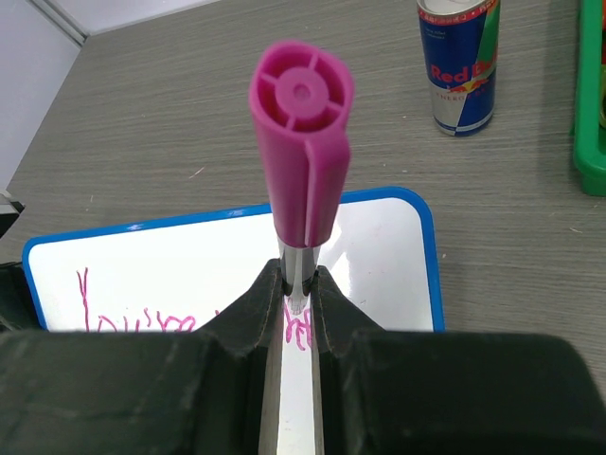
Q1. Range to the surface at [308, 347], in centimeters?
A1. about 22.4 centimeters

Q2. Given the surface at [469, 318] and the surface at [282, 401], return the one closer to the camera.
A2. the surface at [282, 401]

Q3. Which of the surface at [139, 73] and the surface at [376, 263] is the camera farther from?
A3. the surface at [139, 73]

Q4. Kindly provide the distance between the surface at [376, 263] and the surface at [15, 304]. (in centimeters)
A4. about 27.8 centimeters

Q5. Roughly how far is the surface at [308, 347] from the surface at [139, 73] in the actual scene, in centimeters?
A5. about 57.6 centimeters

